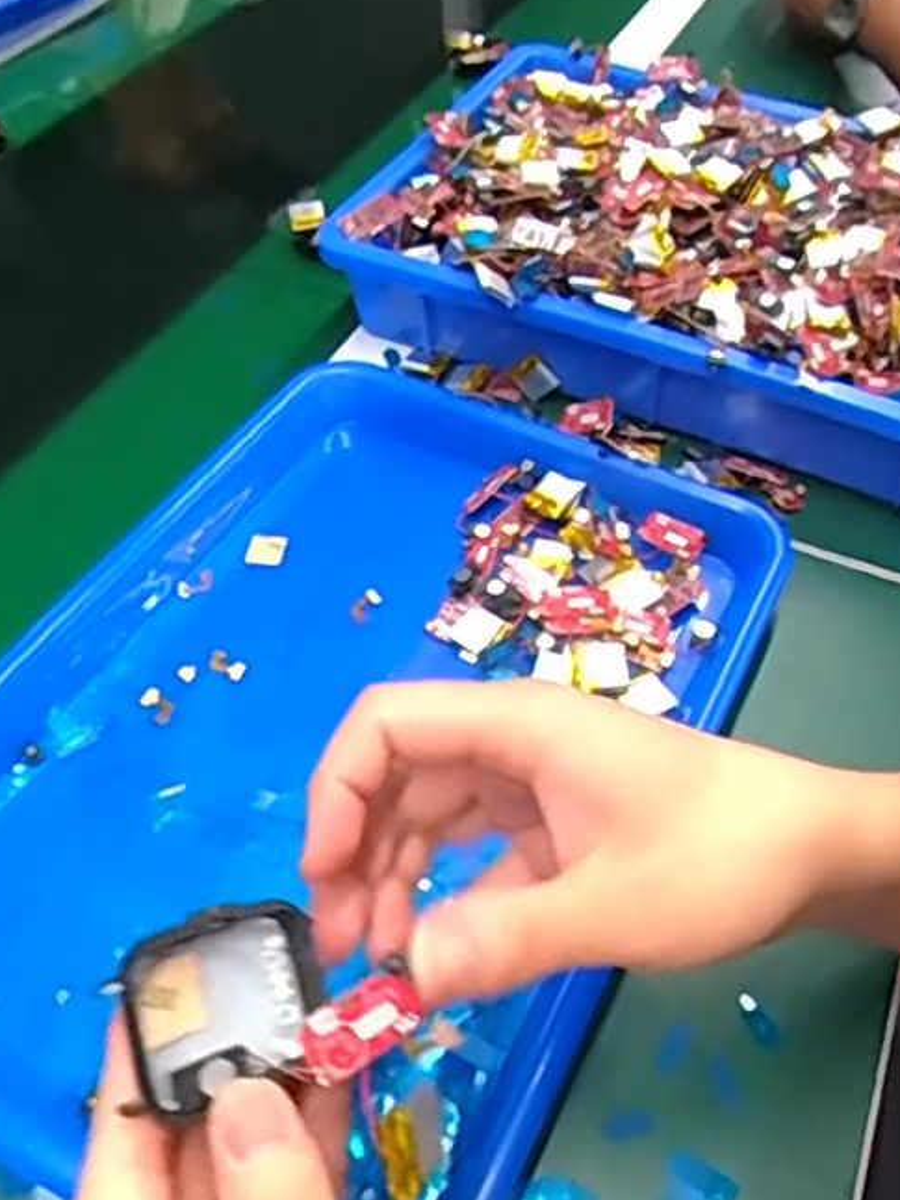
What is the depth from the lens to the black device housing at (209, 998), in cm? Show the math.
Edge pixels: (203, 910), (203, 1115)
Actual size parallel to the image plane ≈ 4.5 cm
Size in the image = 1115 − 910 = 205 px
Focal length ≈ 1070 px
Distance from the camera = focal length × actual size / size in the image = 1070 × 4.5 / 205 = 23.5 cm
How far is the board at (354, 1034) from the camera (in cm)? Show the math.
Edge pixels: (300, 1069), (414, 987)
Actual size parallel to the image plane ≈ 3.2 cm
Size in the image = √((414 − 300)² + (1069 − 987)²) = 140 px
Distance from the camera = focal length × actual size / size in the image = 1070 × 3.2 / 140 = 24.5 cm
